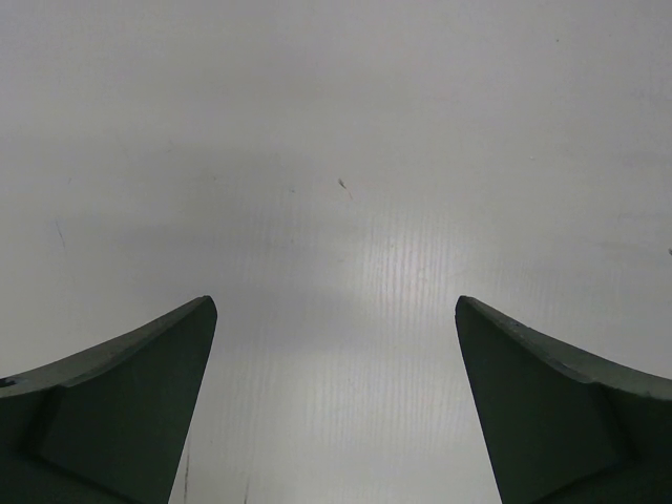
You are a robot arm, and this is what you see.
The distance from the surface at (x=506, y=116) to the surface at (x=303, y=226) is 16.1 centimetres.
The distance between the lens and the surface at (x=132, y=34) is 26.3 centimetres.
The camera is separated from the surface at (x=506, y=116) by 28.0 centimetres.
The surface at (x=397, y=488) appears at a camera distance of 29.2 centimetres.
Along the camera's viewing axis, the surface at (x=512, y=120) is 28.0 centimetres out.
